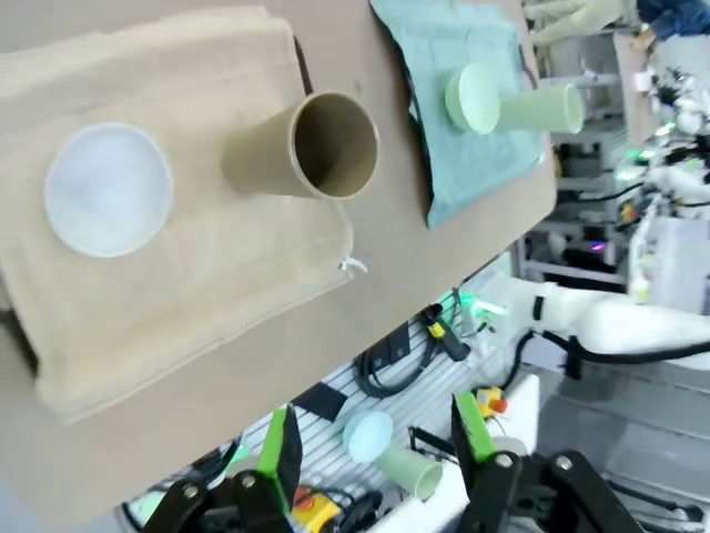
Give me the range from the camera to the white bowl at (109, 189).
32.3 cm, roughly.
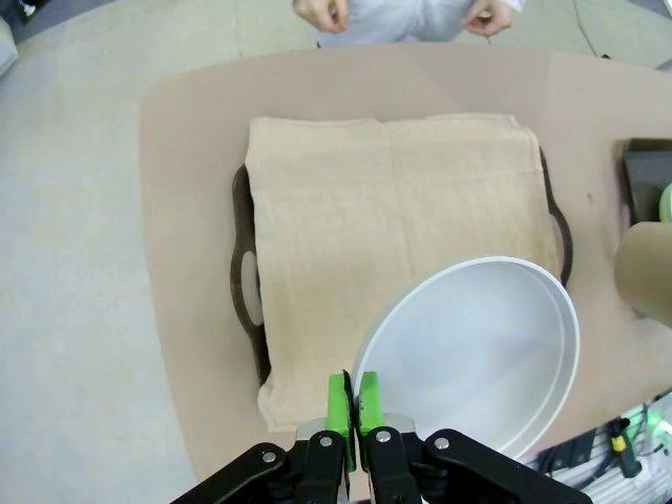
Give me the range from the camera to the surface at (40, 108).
110.7 cm, roughly.
